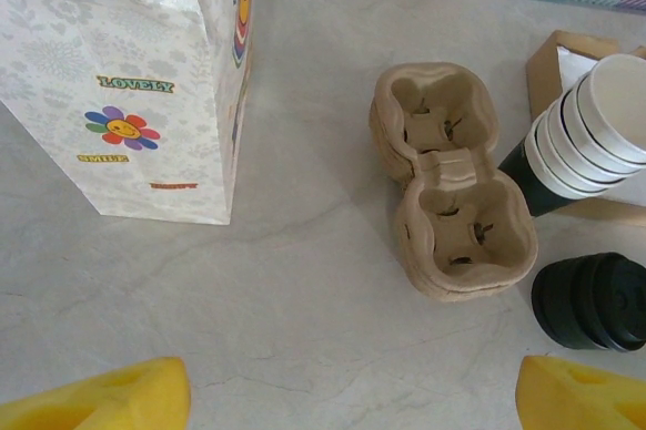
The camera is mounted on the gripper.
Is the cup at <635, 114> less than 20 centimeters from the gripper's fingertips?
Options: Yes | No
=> No
